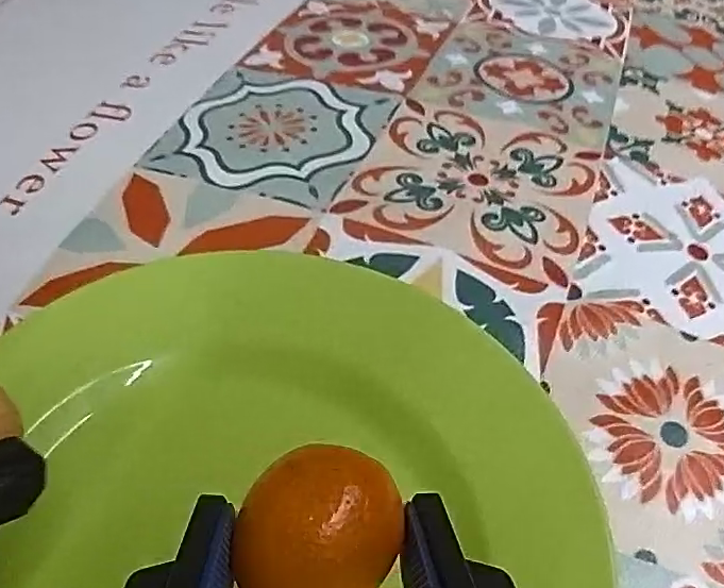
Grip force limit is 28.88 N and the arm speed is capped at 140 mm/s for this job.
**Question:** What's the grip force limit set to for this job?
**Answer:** The grip force limit is set to 28.88 N.

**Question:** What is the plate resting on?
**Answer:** A patterned tablecloth

**Question:** Estimate the true distance between pixel <138, 407> and pixel <638, 102>. Measure in centimeters. No need to be exact.
**Answer:** roughly 28 cm

**Question:** How far does the orange mandarin at <319, 533> sit from the green plate at <204, 348> in centimeters? No need to be exact.
**Answer:** roughly 11 cm

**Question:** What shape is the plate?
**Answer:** Round

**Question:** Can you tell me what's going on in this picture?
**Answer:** A gripper's two dark jaws are on either side of an orange fruit over a green plate, which sits on a colourful tile-patterned surface.

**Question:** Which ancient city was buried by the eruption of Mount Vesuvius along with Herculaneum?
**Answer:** Pompeii

**Question:** Tell me how far into the scene pixel <638, 102> sits, measured from the camera. Measure in centimeters. No need to be exact.
**Answer:** roughly 31 cm

